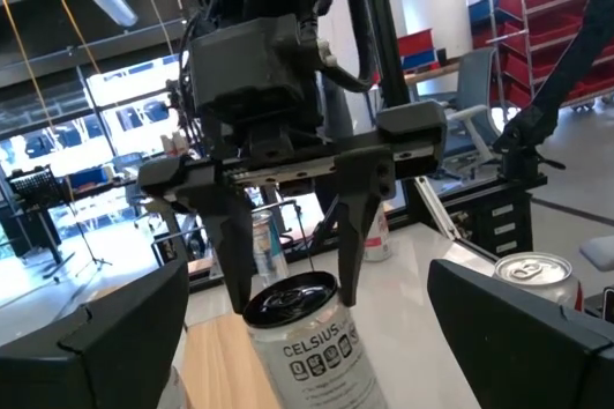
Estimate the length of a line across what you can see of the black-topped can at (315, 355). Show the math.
Physical size ~ 5.3 cm
Edges: (267, 375), (359, 338)
Size in pixels = sqrt((359 - 267)**2 + (375 - 338)**2) = 99 px
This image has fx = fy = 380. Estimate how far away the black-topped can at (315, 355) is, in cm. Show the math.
Distance = focal length * physical size / size in pixels = 380 * 5.3 / 99 = 20.3 cm
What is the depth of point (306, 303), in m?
0.20
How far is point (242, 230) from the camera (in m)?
0.24
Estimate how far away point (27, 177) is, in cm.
338.8
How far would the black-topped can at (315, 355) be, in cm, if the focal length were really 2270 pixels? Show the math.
Distance = focal length * physical size / size in pixels = 2270 * 5.3 / 99 = 121.5 cm
